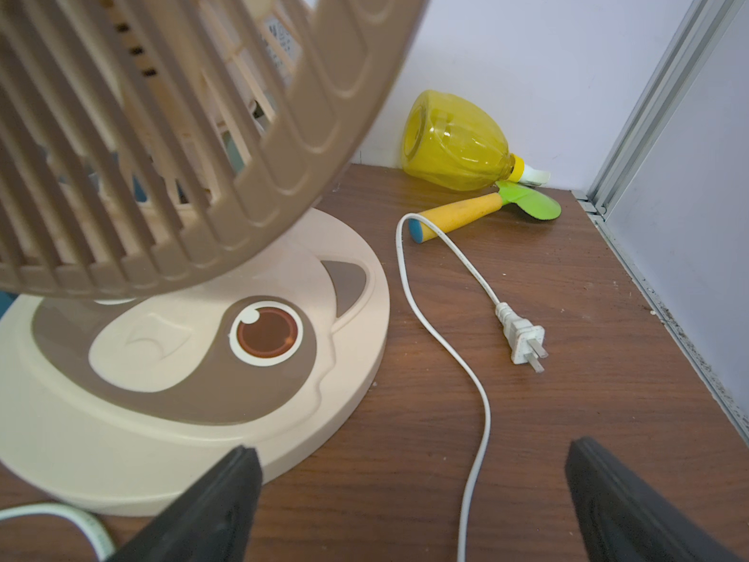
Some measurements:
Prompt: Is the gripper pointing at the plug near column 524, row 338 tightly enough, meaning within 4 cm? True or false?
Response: False

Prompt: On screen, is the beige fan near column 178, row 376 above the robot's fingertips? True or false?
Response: True

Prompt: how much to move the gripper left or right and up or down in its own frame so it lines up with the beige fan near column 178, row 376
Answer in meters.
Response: 0.110 m left, then 0.024 m down

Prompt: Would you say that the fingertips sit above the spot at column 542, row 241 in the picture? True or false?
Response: False

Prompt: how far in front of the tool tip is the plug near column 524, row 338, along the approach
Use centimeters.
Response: 11.5 cm

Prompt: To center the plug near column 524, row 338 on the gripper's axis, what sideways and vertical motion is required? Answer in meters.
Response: 0.084 m right, then 0.043 m down

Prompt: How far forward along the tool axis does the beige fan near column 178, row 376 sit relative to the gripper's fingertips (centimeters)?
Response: 5.8 cm

